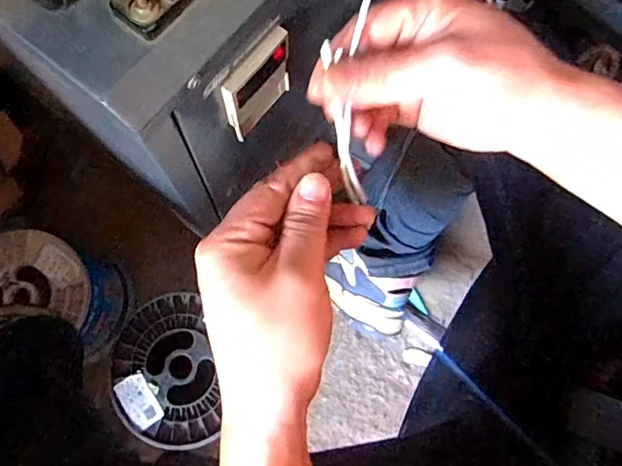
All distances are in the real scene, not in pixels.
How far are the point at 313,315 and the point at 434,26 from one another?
0.154 m

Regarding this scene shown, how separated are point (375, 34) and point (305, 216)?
10.2 centimetres

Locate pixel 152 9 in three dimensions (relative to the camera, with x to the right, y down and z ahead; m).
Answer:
(-0.098, -0.138, 0.287)

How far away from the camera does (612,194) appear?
1.021 feet

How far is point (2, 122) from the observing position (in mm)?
789

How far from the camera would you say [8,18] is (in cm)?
28.4

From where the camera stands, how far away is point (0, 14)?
0.282 m

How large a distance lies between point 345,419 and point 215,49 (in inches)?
29.91

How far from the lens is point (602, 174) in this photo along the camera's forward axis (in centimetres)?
30.0

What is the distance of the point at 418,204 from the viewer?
0.714 m

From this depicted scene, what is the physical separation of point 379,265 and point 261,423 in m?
0.548

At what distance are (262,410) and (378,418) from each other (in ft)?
2.459

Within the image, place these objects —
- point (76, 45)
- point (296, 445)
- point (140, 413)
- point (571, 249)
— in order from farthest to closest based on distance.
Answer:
point (140, 413)
point (571, 249)
point (76, 45)
point (296, 445)

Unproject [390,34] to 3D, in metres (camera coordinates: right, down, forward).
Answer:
(0.041, -0.104, 0.256)

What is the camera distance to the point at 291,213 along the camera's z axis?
0.259 meters

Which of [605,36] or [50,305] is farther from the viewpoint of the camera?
[50,305]

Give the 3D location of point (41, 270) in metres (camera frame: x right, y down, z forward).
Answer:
(-0.395, 0.054, 0.709)

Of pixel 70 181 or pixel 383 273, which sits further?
pixel 70 181

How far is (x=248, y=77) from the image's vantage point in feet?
1.254

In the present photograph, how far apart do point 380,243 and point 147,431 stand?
0.417 metres

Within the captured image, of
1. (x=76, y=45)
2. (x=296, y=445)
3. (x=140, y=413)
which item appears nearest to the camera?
(x=296, y=445)

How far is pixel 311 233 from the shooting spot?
0.253m

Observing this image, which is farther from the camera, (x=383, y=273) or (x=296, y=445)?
(x=383, y=273)
